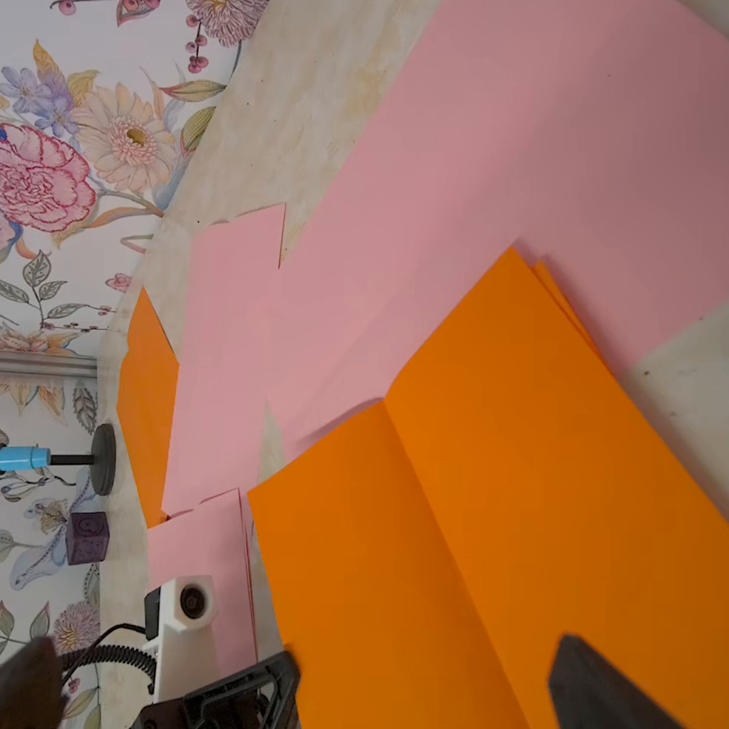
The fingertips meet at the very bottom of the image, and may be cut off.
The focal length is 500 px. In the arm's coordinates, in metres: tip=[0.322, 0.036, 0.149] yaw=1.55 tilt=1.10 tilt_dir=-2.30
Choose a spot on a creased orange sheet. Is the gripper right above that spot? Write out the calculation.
Creased orange sheet: at (584, 543)
Going straight down, the gripper lands at: (634, 589)
Offset right in the picture ≈ -0.015 m
Offset up in the picture ≈ 0.013 m
Picture right, in the arm's axes = (cos(yaw), sin(yaw)) = (cos(1.55), sin(1.55)) = (0.021, 1.000)
Picture up, in the arm's axes = (-sin(yaw), cos(yaw)) = (-1.000, 0.021)
Move = offset right · picture right + offset up · picture up = -0.015 · (0.021, 1.000) + 0.013 · (-1.000, 0.021) = (-0.013, -0.015) m
Goal = tip + move = (0.322, 0.036) + (-0.013, -0.015) = (0.309, 0.021) m
Distance to move = √((-0.013)² + (-0.015)²) = 0.01985 m
Lined up (within 0.02 m)? 0.01985 < 0.02, so yes
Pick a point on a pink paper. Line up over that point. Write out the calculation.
Pink paper: at (213, 459)
Going straight down, the gripper lands at: (634, 589)
Offset right in the picture ≈ -0.363 m
Offset up in the picture ≈ 0.047 m
Picture right, in the arm's axes = (cos(yaw), sin(yaw)) = (cos(1.55), sin(1.55)) = (0.021, 1.000)
Picture up, in the arm's axes = (-sin(yaw), cos(yaw)) = (-1.000, 0.021)
Move = offset right · picture right + offset up · picture up = -0.363 · (0.021, 1.000) + 0.047 · (-1.000, 0.021) = (-0.055, -0.362) m
Goal = tip + move = (0.322, 0.036) + (-0.055, -0.362) = (0.267, -0.326) m
Distance to move = √((-0.055)² + (-0.362)²) = 0.366 m
Lined up before the move (within 0.02 m)? 0.366 ≥ 0.02, so no
